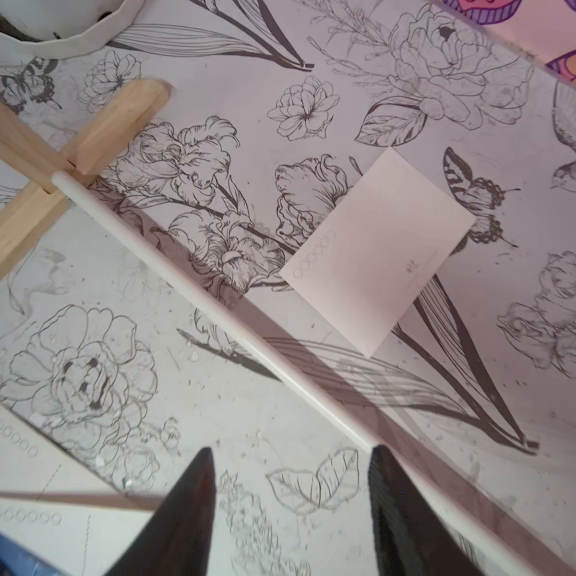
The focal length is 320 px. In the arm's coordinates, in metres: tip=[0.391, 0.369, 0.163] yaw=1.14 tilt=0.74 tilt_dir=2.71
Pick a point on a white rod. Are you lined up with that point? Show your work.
White rod: pixel (490, 545)
Where the gripper would land if it went straight down: (294, 415)
Error right in the image ≈ 0.122 m
Error up in the image ≈ -0.067 m
Image right, in the arm's axes = (cos(yaw), sin(yaw)) = (cos(1.14), sin(1.14)) = (0.418, 0.909)
Image up, in the arm's axes = (-sin(yaw), cos(yaw)) = (-0.909, 0.418)
Move = error right × image right + error up × image up = 0.122 × (0.418, 0.909) + (-0.067) × (-0.909, 0.418) = (0.112, 0.083) m
Target = tip + move = (0.391, 0.369) + (0.112, 0.083) = (0.503, 0.452) m
Length of the move = √(0.112² + 0.083²) = 0.139 m
Lined up (within 0.02 m)? 0.139 ≥ 0.02, so no
